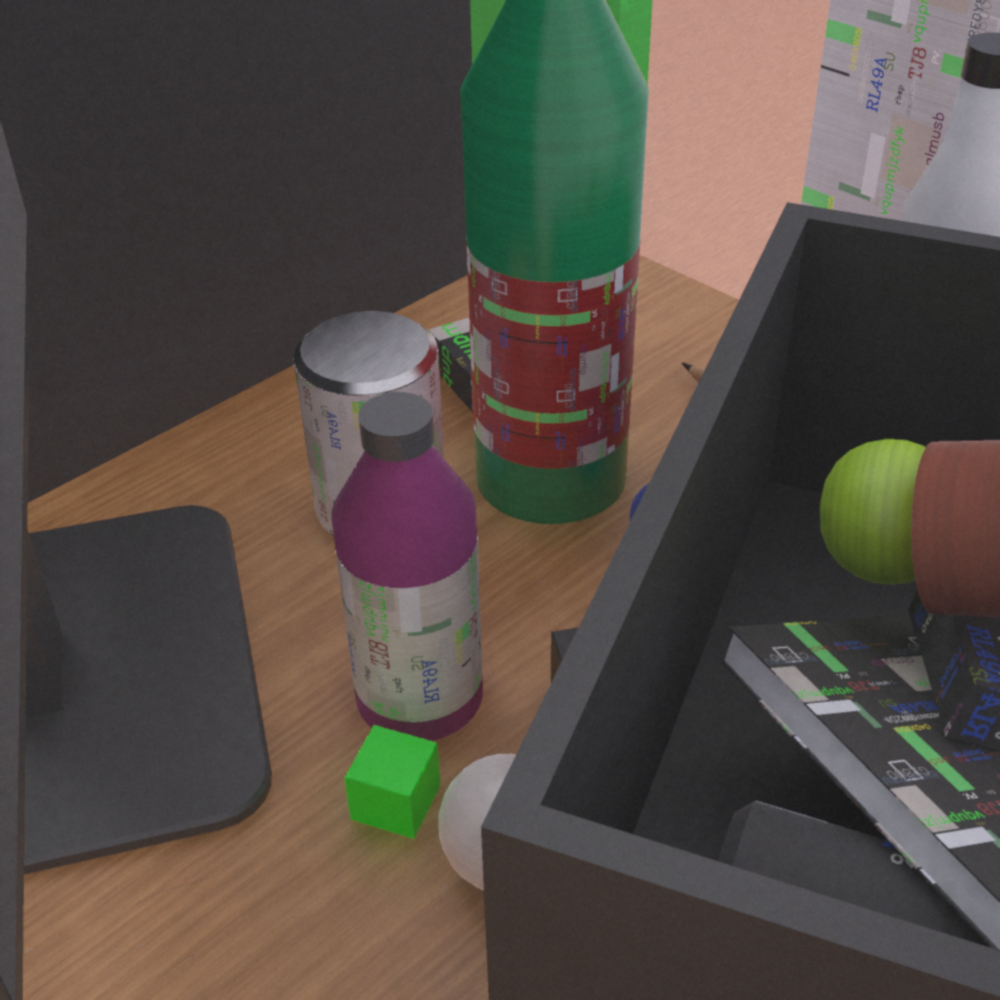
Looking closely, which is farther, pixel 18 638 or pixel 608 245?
pixel 608 245

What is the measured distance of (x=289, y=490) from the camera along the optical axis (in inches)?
29.73

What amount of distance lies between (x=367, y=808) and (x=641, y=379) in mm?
369

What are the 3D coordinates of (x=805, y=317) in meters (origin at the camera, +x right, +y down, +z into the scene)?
(0.158, -0.094, 0.675)

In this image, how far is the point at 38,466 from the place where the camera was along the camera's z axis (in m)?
0.886

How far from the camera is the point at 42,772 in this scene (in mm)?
591

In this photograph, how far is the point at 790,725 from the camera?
20.54 inches

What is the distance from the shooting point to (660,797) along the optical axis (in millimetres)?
583

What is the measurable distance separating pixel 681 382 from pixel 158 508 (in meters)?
0.331

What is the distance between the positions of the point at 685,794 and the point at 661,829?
0.073 feet

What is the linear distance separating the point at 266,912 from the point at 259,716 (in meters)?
0.100

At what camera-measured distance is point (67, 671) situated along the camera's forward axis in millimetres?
637

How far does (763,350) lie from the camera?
0.602 meters

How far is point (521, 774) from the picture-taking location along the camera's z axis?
1.269 ft

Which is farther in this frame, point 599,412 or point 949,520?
point 599,412

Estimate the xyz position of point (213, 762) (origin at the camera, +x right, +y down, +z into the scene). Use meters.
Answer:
(-0.130, 0.119, 0.593)

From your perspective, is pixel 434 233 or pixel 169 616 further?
pixel 434 233

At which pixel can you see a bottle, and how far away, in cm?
(409,575), 54.3 cm
